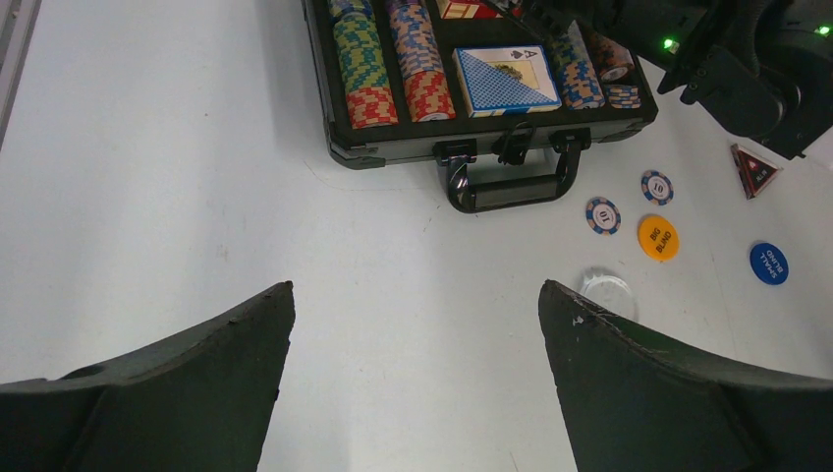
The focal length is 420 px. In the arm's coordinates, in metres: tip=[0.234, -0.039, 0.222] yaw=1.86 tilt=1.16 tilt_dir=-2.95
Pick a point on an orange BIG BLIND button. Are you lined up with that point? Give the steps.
Orange BIG BLIND button: pixel (657, 233)
Going straight down, the gripper lands at: (362, 331)
Error right in the image ≈ 0.314 m
Error up in the image ≈ 0.105 m
Image right, in the arm's axes = (cos(yaw), sin(yaw)) = (cos(1.86), sin(1.86)) = (-0.285, 0.958)
Image up, in the arm's axes = (-sin(yaw), cos(yaw)) = (-0.958, -0.285)
Move = error right × image right + error up × image up = 0.314 × (-0.285, 0.958) + 0.105 × (-0.958, -0.285) = (-0.190, 0.271) m
Target = tip + move = (0.234, -0.039) + (-0.190, 0.271) = (0.044, 0.232) m
Distance to move = √((-0.190)² + 0.271²) = 0.331 m
Lined up (within 0.02 m)? 0.331 ≥ 0.02, so no
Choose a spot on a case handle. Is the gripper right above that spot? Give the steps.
Case handle: pixel (504, 194)
Going straight down, the gripper lands at: (362, 331)
Error right in the image ≈ 0.128 m
Error up in the image ≈ 0.126 m
Image right, in the arm's axes = (cos(yaw), sin(yaw)) = (cos(1.86), sin(1.86)) = (-0.285, 0.958)
Image up, in the arm's axes = (-sin(yaw), cos(yaw)) = (-0.958, -0.285)
Move = error right × image right + error up × image up = 0.128 × (-0.285, 0.958) + 0.126 × (-0.958, -0.285) = (-0.157, 0.087) m
Target = tip + move = (0.234, -0.039) + (-0.157, 0.087) = (0.077, 0.048) m
Distance to move = √((-0.157)² + 0.087²) = 0.179 m
Lined up (within 0.02 m)? 0.179 ≥ 0.02, so no
